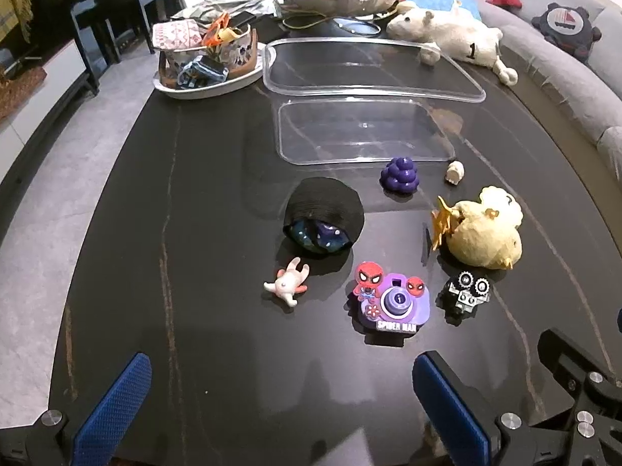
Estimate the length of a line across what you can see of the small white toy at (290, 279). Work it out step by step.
Real span ≈ 2.8 cm
Edge pixels: (279, 271), (306, 290)
Span in pixels = √((306 − 279)² + (290 − 271)²) = 33 px
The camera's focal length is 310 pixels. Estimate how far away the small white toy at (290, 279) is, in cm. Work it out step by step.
Depth = focal length × real span ÷ span in pixels = 310 × 2.8 ÷ 33 = 26.3 cm
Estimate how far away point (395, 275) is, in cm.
24.7
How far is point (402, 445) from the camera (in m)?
0.20
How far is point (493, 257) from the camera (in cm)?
23.4
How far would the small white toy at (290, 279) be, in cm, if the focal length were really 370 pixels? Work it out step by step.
Depth = focal length × real span ÷ span in pixels = 370 × 2.8 ÷ 33 = 31.4 cm
